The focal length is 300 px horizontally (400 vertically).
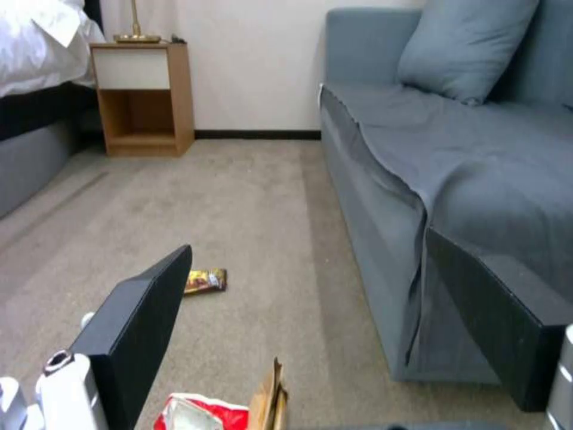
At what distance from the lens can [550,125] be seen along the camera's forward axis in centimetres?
73.4

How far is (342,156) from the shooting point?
0.860 meters

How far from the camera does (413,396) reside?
0.528m

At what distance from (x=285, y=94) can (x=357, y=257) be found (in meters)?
1.225

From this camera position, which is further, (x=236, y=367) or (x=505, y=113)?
(x=505, y=113)

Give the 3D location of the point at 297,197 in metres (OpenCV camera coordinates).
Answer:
(0.046, -0.044, 1.206)

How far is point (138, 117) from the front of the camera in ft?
5.833

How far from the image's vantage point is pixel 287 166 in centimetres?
148.8

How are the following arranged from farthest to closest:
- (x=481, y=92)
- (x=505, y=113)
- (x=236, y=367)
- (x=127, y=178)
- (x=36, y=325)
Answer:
(x=127, y=178), (x=481, y=92), (x=505, y=113), (x=36, y=325), (x=236, y=367)

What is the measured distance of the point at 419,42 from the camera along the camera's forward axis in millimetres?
1331

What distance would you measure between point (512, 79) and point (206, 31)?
149.4 centimetres

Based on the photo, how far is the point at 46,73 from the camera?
1.177 meters

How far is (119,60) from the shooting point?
142.2cm

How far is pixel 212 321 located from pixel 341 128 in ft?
1.852

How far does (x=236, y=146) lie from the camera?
1.748 m

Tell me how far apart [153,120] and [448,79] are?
5.147ft

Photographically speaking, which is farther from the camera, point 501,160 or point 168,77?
point 168,77

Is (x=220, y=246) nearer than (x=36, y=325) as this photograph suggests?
No

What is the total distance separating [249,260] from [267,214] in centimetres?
25.5

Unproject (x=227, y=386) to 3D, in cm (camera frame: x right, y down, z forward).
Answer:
(-10.8, 24.2, 54.2)

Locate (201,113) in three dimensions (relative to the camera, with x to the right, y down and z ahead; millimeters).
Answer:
(-529, -460, 1830)

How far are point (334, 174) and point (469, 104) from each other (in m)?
0.487

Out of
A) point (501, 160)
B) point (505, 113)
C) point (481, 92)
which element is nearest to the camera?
point (501, 160)
